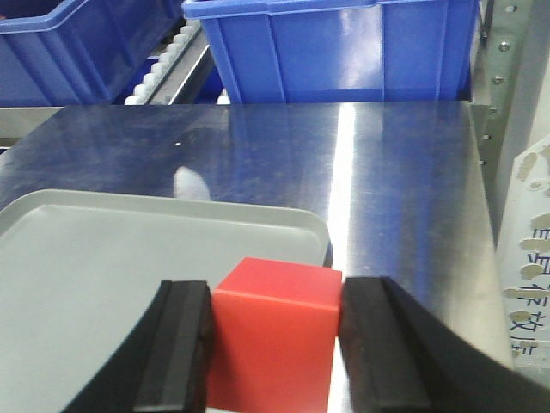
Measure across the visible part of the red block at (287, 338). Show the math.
Physical size ≈ 3.0 cm
Edge pixels: (216, 332), (335, 343)
Apparent size = √((335 − 216)² + (343 − 332)²) = 120 px
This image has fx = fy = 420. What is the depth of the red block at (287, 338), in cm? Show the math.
Distance = focal length × physical size ÷ apparent size = 420 × 3.0 ÷ 120 = 10.5 cm
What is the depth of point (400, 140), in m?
0.478
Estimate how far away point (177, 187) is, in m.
0.472
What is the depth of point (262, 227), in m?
0.409
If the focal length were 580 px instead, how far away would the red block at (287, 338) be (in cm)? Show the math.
Distance = focal length × physical size ÷ apparent size = 580 × 3.0 ÷ 120 = 14.5 cm
